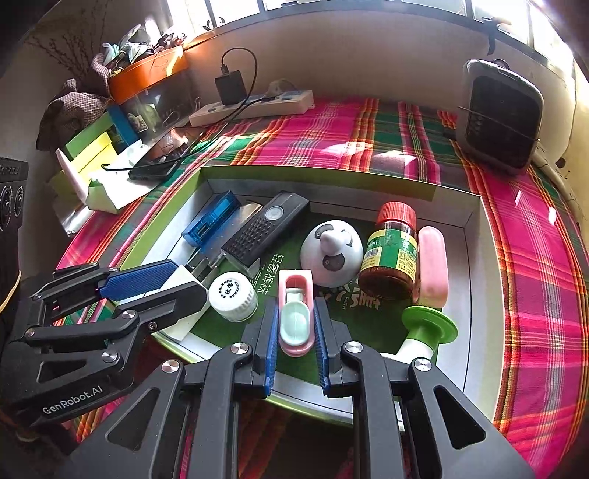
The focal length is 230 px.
Question: Is the shallow green-and-white box at (475, 235) or is the green-capped bottle at (427, 328) the farther one from the camera? Reply in plain English.
Answer: Of the shallow green-and-white box at (475, 235) and the green-capped bottle at (427, 328), the camera is farther from the shallow green-and-white box.

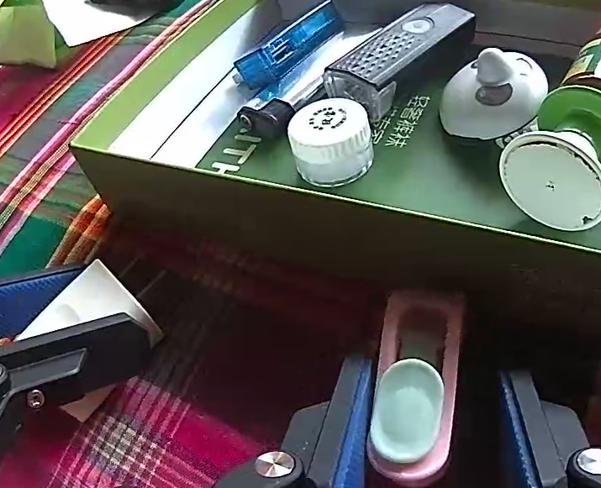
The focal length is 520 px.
Question: Is the spot at (397, 478) or is the spot at (82, 256) the farther one from the camera? Reply in plain English.
Answer: Of the spot at (397, 478) and the spot at (82, 256), the camera is farther from the spot at (82, 256).

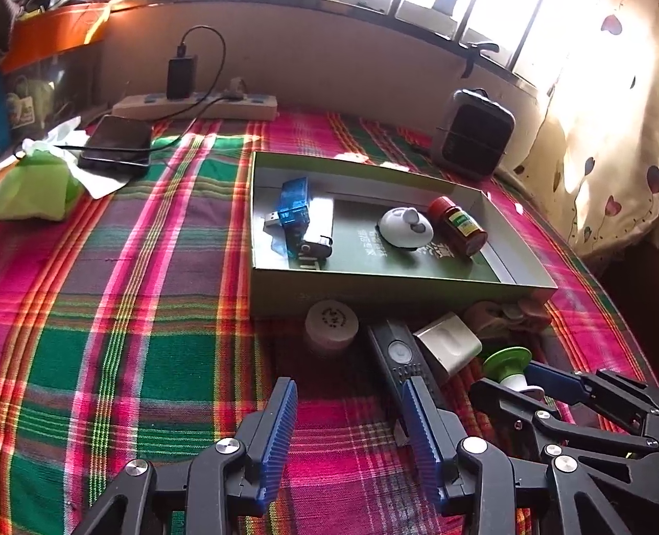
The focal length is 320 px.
Question: Is the green box at (390, 292) or is the power strip at (194, 108) the farther one from the camera? Reply in plain English.
Answer: Of the green box at (390, 292) and the power strip at (194, 108), the camera is farther from the power strip.

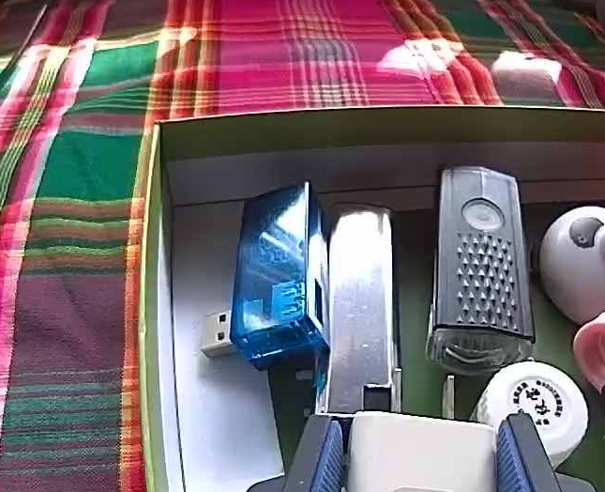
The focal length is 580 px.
Question: Is the spot at (154, 97) or is the blue USB tester at (281, 272) the farther one from the camera? Reply in plain English.
Answer: Of the spot at (154, 97) and the blue USB tester at (281, 272), the camera is farther from the spot at (154, 97).

